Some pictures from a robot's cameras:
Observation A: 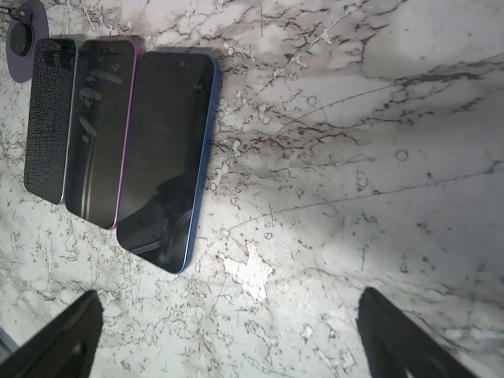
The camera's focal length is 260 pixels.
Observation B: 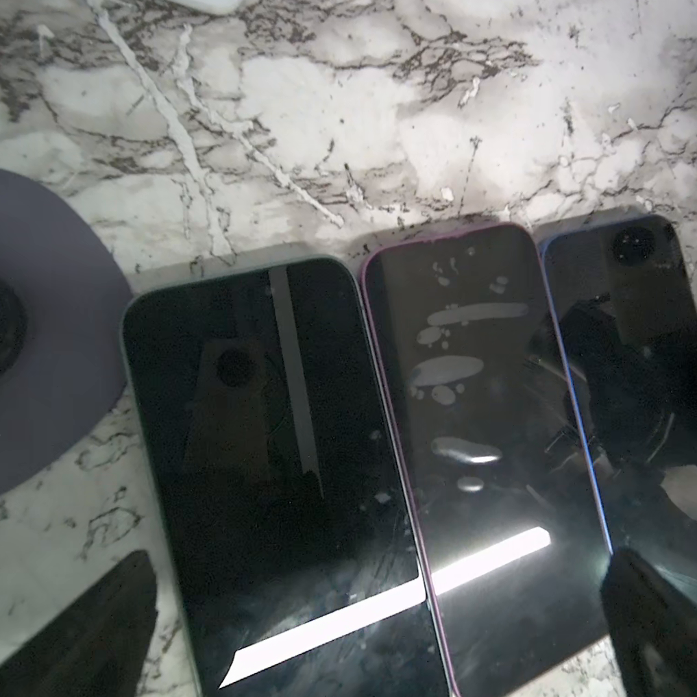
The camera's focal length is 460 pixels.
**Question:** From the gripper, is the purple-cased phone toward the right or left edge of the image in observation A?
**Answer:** left

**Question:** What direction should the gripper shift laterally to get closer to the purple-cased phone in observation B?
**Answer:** right

